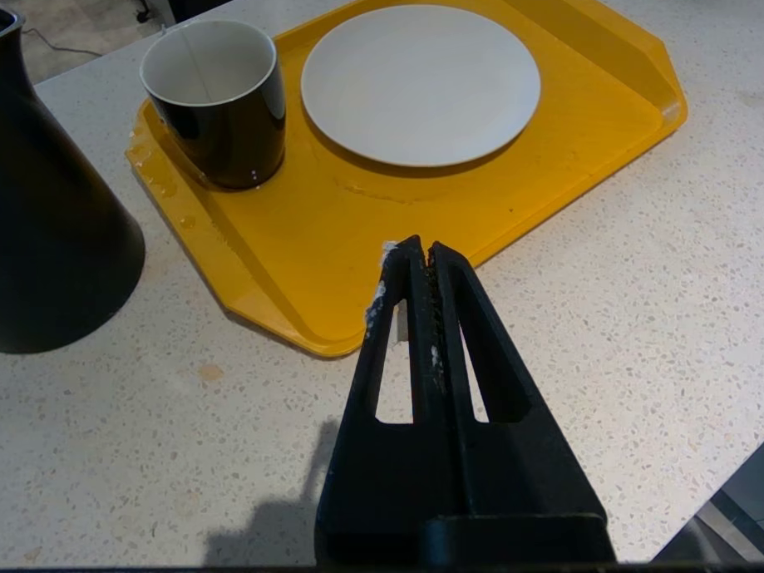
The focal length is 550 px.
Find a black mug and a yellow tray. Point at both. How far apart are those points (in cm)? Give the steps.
Black mug: at (210, 75), depth ≈ 40.4 cm
Yellow tray: at (284, 239), depth ≈ 40.1 cm
Offset in the image plane ≈ 13.4 cm
Depth offset = 40.4 - 40.1 = 0.3 cm
Straight-line distance = √(offset in the image plane² + depth offset²) = √(13.4² + 0.3²) = 13.4 cm
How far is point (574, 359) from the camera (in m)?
0.350
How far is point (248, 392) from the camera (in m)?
0.342
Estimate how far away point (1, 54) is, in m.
0.247
